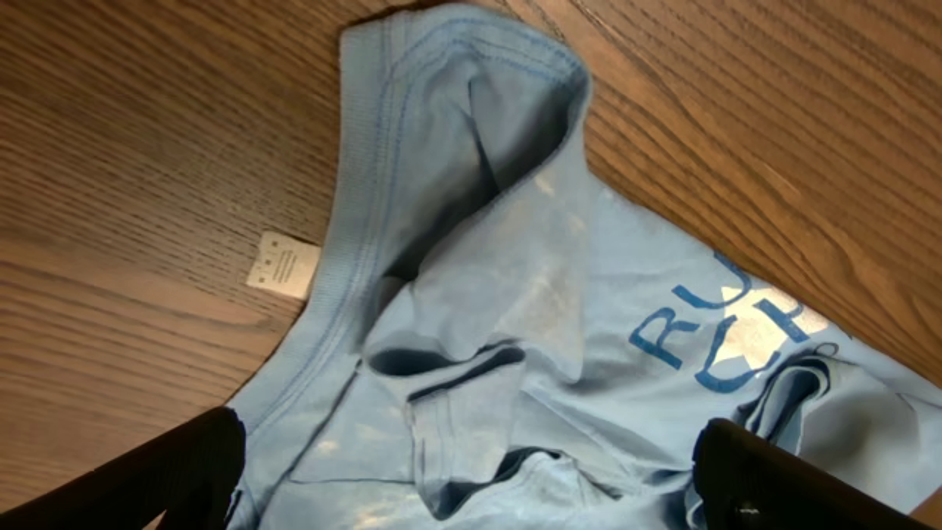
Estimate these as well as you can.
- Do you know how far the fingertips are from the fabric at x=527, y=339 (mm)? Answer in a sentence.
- The fingertips are 113 mm from the fabric at x=527, y=339.
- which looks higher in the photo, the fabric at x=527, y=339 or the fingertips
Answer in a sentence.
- The fabric at x=527, y=339 is higher in the photo.
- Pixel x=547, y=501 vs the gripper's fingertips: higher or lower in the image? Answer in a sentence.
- In the image, pixel x=547, y=501 appears lower than the gripper's fingertips.
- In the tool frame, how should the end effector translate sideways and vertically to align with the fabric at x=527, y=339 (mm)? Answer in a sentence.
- The in-plane displacement from the gripper axis to the fabric at x=527, y=339 amounts to 24 mm to the right and 46 mm down.
